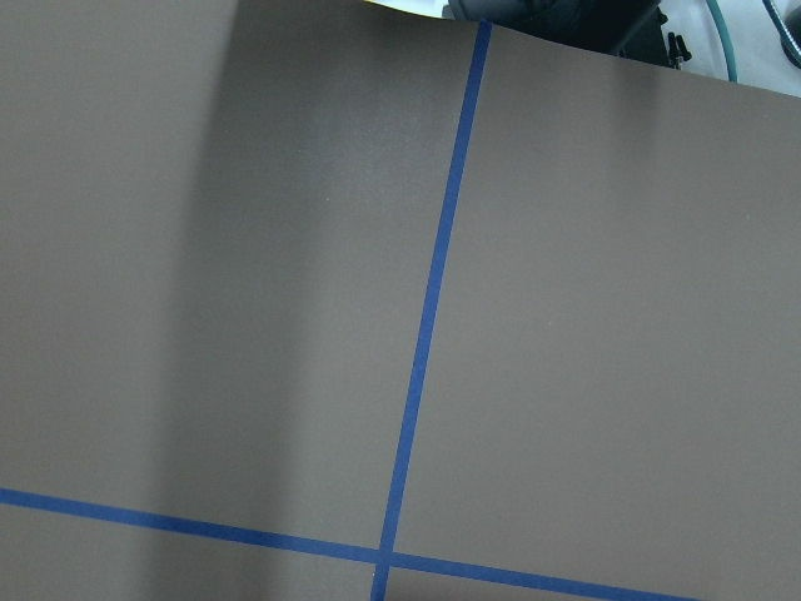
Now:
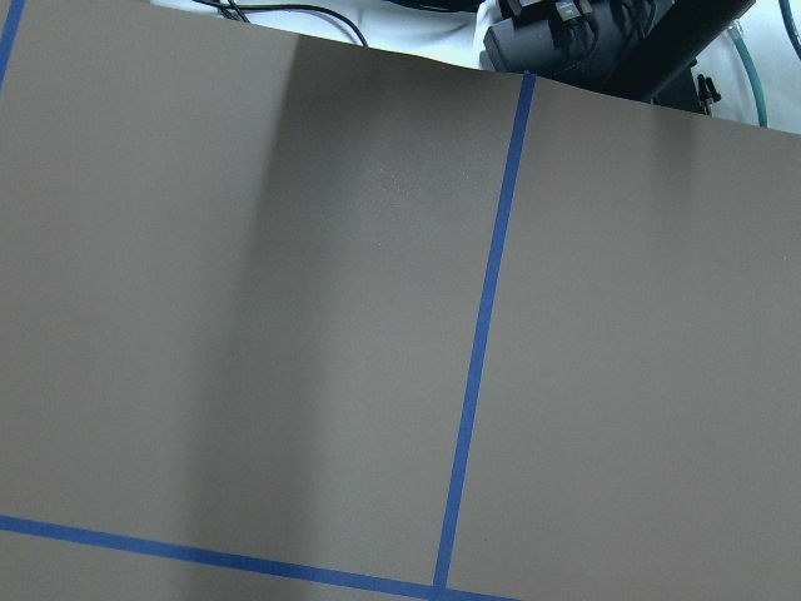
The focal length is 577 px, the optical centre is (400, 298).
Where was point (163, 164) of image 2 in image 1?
[100, 113]
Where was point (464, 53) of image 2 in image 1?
[427, 5]
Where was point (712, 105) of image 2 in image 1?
[682, 64]
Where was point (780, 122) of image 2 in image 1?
[752, 80]
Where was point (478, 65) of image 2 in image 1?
[440, 15]
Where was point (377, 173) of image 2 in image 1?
[326, 124]
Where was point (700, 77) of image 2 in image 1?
[670, 34]
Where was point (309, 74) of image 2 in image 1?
[255, 20]
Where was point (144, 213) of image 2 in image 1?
[80, 164]
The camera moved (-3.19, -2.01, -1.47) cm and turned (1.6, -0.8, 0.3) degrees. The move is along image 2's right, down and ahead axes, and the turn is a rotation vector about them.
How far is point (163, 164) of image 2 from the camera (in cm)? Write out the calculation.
Same point in image 1: (100, 113)
Lens distortion: small
Without the rotation = (100, 113) rotated by (-1.6, 0.8, -0.3) degrees = (112, 133)
Disparity in x = 112 − 163 = -51 px
Pixels from centre = 112 − 400 = -288 px
Depth = (focal length × move right − pixels from centre × move ahead) ÷ disparity = (577 × (-3.19) − (-288) × (-1.47)) ÷ (-51) = (-1840.63 − 423.36) ÷ (-51) = -2263.99 ÷ (-51) = 44.4 cm
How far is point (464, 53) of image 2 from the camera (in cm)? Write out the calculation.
Same point in image 1: (427, 5)
Lens distortion: small
Without the rotation = (427, 5) rotated by (-1.6, 0.8, -0.3) degrees = (433, 25)
Disparity in x = 433 − 464 = -31 px
Pixels from centre = 433 − 400 = 33 px
Depth = (focal length × move right − pixels from centre × move ahead) ÷ disparity = (577 × (-3.19) − 33 × (-1.47)) ÷ (-31) = (-1840.63 − (-48.51)) ÷ (-31) = -1792.12 ÷ (-31) = 57.8 cm
